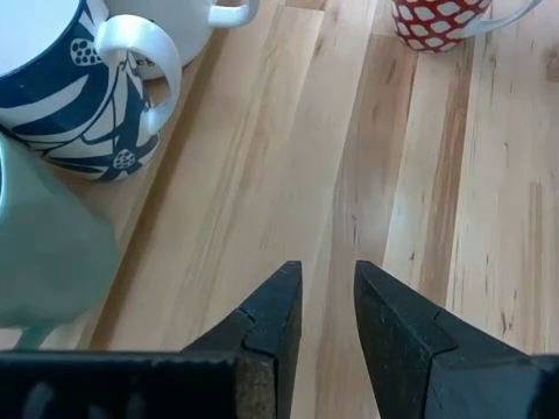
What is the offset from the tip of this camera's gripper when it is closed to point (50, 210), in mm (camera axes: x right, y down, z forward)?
(-112, -20, 55)

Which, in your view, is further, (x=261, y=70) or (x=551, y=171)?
(x=261, y=70)

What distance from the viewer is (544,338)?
225mm

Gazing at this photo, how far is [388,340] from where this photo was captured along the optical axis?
7.6cm

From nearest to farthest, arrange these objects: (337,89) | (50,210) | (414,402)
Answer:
(414,402)
(50,210)
(337,89)

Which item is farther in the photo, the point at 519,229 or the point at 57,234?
the point at 519,229

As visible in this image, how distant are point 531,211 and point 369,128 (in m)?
0.13

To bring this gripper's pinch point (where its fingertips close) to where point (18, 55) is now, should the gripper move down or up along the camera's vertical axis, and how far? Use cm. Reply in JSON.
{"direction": "up", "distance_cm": 8.1}

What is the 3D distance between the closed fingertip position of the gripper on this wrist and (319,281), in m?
0.15

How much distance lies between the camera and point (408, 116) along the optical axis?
292 mm

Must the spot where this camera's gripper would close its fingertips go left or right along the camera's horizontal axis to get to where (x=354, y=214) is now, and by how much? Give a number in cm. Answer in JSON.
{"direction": "right", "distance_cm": 3.8}

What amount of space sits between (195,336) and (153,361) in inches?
9.11

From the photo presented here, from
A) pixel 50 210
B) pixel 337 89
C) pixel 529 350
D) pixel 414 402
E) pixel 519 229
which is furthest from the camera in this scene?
pixel 337 89

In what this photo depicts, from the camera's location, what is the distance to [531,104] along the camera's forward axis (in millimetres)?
283

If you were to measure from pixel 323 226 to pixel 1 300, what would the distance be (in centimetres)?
18.4

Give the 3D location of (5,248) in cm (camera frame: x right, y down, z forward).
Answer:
(-10.0, 1.4, 14.1)

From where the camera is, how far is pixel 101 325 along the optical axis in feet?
0.86

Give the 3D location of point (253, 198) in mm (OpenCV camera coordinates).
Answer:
(-19, -8, 282)

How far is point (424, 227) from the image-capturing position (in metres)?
0.26

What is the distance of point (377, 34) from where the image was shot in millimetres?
323

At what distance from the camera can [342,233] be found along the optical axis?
265 mm

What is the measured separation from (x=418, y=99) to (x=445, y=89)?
0.079ft

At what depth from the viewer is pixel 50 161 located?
0.676 ft

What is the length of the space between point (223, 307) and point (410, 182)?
0.526 feet

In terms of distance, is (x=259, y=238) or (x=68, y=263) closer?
(x=68, y=263)

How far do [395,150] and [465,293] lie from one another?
0.373 feet

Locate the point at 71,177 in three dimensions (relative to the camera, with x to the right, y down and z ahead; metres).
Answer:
(-0.132, -0.020, 0.246)
